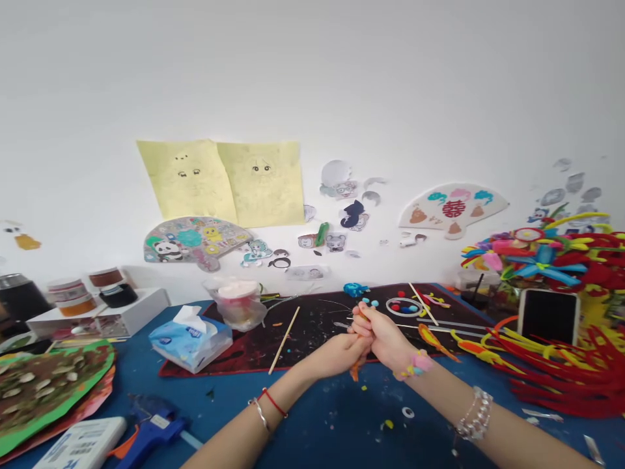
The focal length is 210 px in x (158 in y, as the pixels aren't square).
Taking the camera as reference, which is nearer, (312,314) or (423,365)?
(423,365)

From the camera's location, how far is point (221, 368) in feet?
1.225

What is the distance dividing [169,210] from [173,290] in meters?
0.353

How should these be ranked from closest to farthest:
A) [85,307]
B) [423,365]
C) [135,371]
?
[423,365]
[135,371]
[85,307]

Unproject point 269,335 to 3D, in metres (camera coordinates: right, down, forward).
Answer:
(-0.101, 0.308, 0.460)

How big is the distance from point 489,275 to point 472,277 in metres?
0.084

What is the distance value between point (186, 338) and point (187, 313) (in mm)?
61

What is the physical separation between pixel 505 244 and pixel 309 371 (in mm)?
506

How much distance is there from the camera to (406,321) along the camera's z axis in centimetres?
49.2

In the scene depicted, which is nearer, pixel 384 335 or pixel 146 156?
pixel 384 335

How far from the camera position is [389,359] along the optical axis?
0.916 ft

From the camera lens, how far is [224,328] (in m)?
0.414

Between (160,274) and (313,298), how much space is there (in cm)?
50.3

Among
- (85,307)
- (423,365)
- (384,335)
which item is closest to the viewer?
(423,365)

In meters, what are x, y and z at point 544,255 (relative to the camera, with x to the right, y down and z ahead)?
(0.453, 0.055, 0.424)

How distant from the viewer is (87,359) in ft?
1.271

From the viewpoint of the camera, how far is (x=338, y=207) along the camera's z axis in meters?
0.610

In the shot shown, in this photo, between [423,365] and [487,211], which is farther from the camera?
[487,211]

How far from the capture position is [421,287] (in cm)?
65.9

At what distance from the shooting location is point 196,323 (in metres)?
0.387

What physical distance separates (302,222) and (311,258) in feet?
0.507

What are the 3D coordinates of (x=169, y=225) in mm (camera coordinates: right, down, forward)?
(-420, -36, 582)

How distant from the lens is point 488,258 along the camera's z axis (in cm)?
45.1
